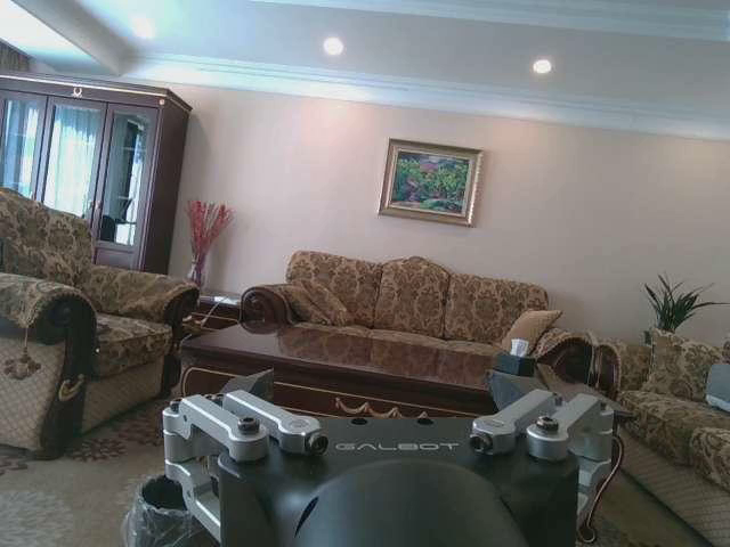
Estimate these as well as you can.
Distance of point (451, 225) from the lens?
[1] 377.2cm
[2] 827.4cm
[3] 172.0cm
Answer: [1]
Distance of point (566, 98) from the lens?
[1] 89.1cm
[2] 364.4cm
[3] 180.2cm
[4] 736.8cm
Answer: [2]
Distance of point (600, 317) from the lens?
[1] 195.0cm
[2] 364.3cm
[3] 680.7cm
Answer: [2]
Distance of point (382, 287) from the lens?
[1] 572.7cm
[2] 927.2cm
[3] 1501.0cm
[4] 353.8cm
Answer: [4]
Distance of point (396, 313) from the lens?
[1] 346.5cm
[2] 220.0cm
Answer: [1]
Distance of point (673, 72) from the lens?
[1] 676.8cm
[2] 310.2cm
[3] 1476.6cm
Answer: [2]
